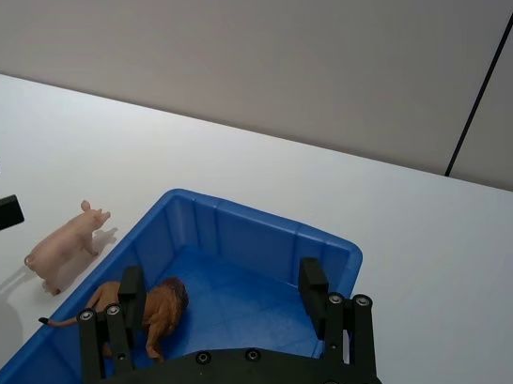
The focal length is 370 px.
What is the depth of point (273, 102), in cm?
51.6
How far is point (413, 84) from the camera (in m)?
0.41
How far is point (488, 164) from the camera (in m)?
0.42
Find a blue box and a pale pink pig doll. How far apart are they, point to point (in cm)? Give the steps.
Blue box: pixel (234, 253), depth ≈ 35.3 cm
Pale pink pig doll: pixel (69, 239), depth ≈ 35.1 cm
Offset in the image plane ≈ 15.8 cm
Depth offset = 35.3 − 35.1 = 0.2 cm
Distance = √(offset in the image plane² + depth offset²) = √(15.8² + 0.2²) = 15.8 cm
